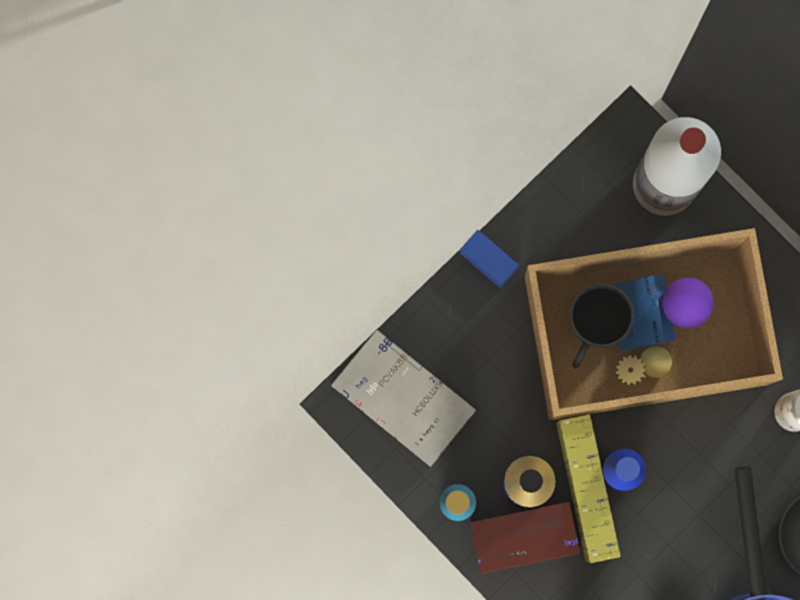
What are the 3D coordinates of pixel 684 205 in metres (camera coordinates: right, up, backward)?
(0.382, 0.127, -2.447)

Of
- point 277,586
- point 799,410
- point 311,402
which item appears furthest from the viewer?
point 277,586

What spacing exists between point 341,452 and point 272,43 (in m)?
0.731

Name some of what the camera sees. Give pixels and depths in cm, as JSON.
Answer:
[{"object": "gear", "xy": [636, 372], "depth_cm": 243.7}, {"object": "box", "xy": [647, 313], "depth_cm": 243.5}]

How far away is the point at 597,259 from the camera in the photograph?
2382mm

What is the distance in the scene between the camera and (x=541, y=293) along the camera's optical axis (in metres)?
2.497

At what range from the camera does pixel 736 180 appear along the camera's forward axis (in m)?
3.166

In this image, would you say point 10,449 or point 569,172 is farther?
point 10,449

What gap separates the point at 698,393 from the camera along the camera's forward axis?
2.378 metres

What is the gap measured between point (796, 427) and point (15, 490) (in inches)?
55.73

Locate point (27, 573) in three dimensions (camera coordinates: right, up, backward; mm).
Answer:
(-640, -470, -3132)

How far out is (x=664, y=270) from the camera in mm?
2495

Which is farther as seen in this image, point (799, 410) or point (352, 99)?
point (352, 99)

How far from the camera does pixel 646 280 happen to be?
243.5 cm

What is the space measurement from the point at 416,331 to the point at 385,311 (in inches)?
26.10

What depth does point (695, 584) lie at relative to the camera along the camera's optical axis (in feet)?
8.038

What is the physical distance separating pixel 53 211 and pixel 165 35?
0.369m

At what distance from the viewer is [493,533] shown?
7.857 feet
